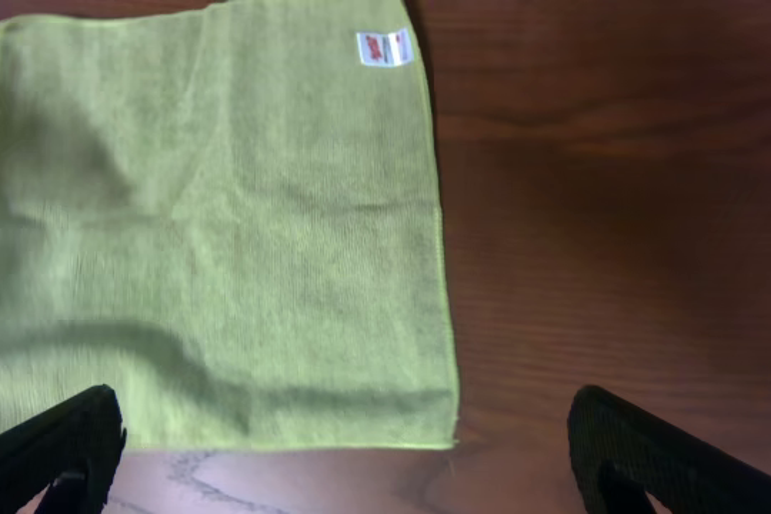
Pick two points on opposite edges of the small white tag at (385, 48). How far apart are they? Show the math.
Real size ≈ 3.5 cm
Endpoints: (360, 51), (412, 46)
Size in pixels = √((412 − 360)² + (51 − 46)²) = 52 px
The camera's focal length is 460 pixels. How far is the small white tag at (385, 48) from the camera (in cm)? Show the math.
Depth = focal length × real size / size in pixels = 460 × 3.5 / 52 = 31.0 cm
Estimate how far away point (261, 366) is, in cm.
28.9
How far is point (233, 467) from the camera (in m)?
0.28
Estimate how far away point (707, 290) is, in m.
0.26
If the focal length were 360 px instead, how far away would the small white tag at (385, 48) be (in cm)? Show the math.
Depth = focal length × real size / size in pixels = 360 × 3.5 / 52 = 24.2 cm
